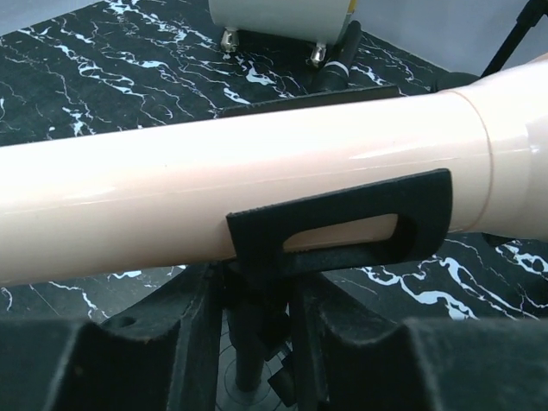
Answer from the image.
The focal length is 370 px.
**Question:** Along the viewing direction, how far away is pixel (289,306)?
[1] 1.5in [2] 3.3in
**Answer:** [2]

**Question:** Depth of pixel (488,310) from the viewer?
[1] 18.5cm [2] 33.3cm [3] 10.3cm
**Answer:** [2]

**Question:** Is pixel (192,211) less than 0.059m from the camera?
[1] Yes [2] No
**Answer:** [2]

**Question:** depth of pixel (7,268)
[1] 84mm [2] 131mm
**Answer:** [1]

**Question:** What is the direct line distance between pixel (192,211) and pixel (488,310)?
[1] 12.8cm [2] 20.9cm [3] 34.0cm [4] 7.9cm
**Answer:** [3]

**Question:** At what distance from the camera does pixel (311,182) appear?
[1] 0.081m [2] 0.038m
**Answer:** [1]

